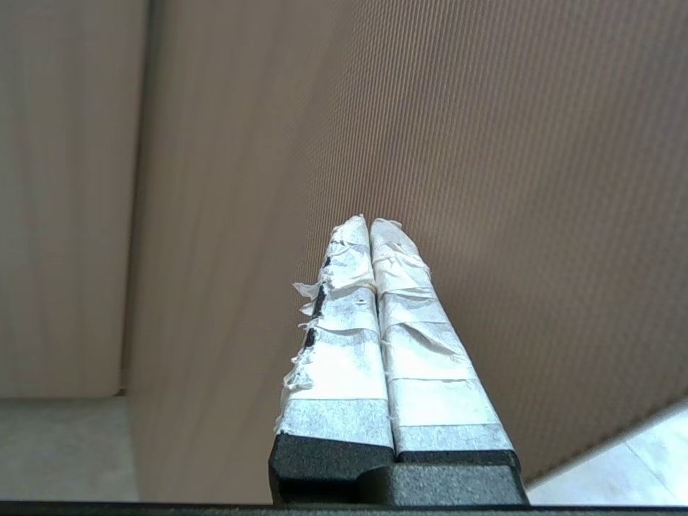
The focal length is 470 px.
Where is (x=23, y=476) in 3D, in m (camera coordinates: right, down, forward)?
(-0.504, 0.343, 0.702)

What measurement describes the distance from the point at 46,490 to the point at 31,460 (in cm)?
5.6

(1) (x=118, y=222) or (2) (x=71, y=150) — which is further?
(1) (x=118, y=222)

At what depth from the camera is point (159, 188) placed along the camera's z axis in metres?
0.454

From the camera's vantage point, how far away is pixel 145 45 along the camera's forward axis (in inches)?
14.62

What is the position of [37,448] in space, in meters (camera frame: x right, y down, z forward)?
(-0.502, 0.313, 0.734)

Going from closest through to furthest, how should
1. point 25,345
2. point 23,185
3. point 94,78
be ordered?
point 94,78
point 23,185
point 25,345

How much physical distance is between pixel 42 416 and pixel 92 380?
0.129 m

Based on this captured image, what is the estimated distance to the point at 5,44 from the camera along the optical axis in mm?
346

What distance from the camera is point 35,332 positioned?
0.624 metres

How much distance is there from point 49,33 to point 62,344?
46.6cm

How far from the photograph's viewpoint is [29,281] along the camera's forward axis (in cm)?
54.6

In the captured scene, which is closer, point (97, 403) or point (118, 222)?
point (118, 222)

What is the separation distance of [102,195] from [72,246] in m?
0.091

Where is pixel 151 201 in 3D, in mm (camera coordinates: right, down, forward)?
(-199, -59, 474)

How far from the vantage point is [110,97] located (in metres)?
0.397

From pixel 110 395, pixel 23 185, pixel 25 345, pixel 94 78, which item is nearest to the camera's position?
pixel 94 78

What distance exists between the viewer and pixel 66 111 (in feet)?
1.302

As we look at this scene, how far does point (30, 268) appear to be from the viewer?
1.738ft

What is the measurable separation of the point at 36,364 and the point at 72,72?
0.498 m

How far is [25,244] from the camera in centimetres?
50.0

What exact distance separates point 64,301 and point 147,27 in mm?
386

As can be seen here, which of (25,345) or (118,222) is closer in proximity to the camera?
(118,222)
